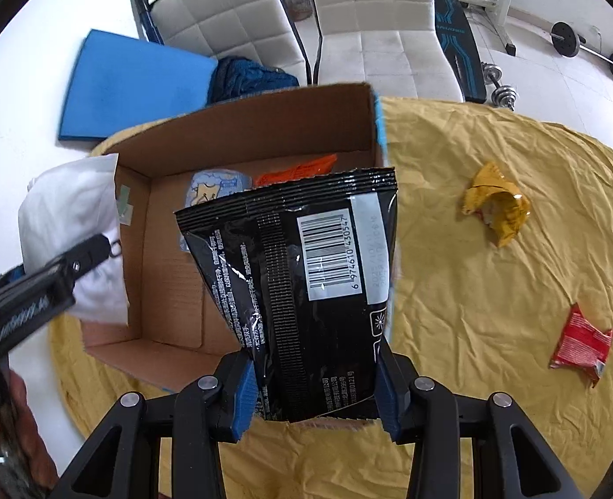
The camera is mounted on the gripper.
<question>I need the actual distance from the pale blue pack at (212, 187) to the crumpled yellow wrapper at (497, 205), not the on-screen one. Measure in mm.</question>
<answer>301</answer>
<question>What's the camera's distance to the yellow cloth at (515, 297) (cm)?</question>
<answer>22.5</answer>
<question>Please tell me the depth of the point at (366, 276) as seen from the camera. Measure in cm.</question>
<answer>9.0</answer>
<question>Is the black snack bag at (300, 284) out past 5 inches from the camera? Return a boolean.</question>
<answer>false</answer>
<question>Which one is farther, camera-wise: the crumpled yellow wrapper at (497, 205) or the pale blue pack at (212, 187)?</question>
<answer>pale blue pack</answer>
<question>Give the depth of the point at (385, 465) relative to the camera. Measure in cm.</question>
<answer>22.5</answer>
